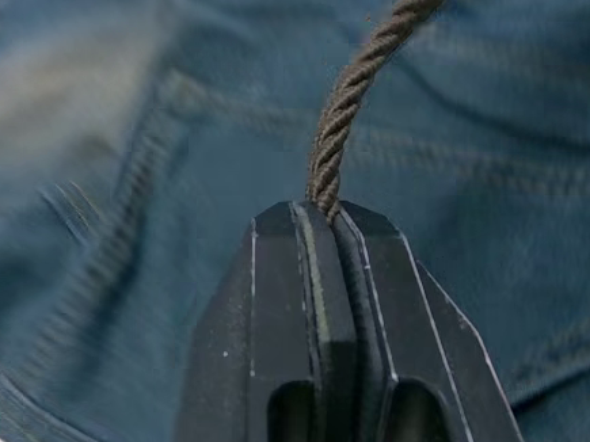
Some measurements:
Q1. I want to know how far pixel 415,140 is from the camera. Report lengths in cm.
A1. around 20.2 centimetres

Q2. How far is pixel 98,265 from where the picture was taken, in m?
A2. around 0.237 metres

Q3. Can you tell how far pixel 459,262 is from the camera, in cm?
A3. around 17.6 centimetres

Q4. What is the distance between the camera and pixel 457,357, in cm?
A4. around 6.2 centimetres

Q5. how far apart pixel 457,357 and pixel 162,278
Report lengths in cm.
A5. around 17.8 centimetres

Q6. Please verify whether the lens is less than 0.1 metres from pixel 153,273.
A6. nope

